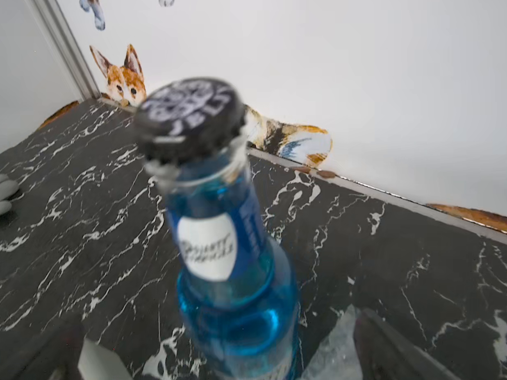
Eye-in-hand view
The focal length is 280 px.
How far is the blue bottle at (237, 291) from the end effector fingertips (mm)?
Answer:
13 mm
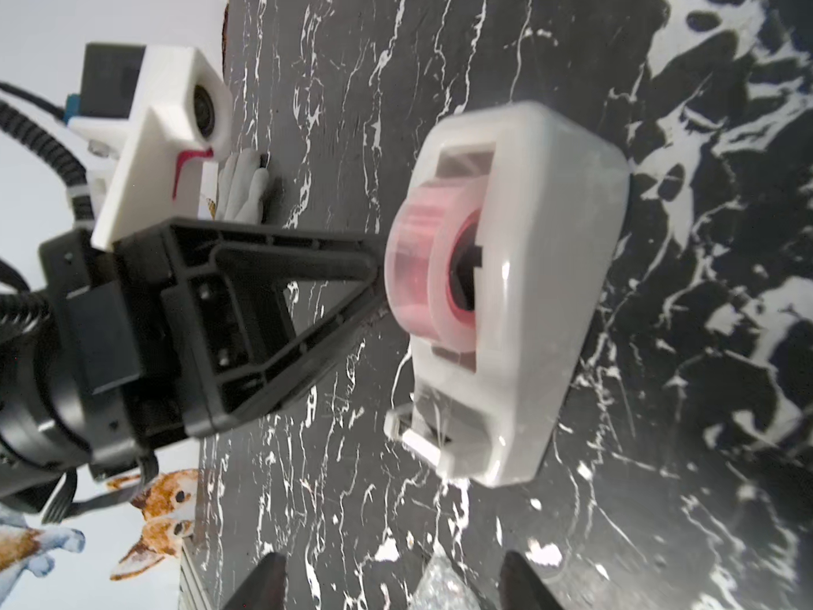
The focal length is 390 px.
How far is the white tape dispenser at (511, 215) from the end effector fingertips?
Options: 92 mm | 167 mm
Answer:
92 mm
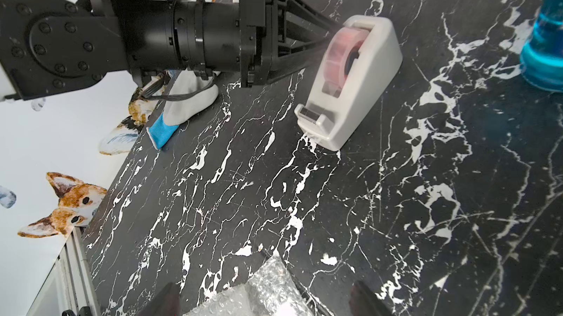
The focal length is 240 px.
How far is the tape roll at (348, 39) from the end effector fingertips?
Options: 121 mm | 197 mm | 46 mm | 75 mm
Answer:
197 mm
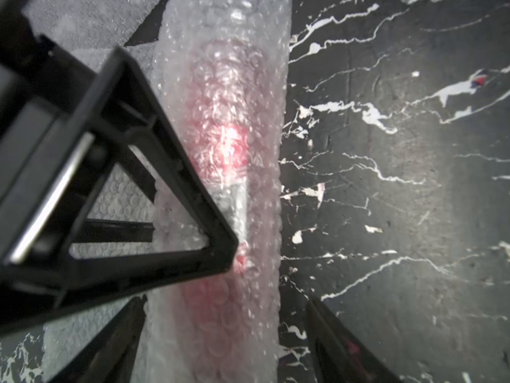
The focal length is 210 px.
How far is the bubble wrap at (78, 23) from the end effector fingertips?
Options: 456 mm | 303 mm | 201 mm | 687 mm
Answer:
303 mm
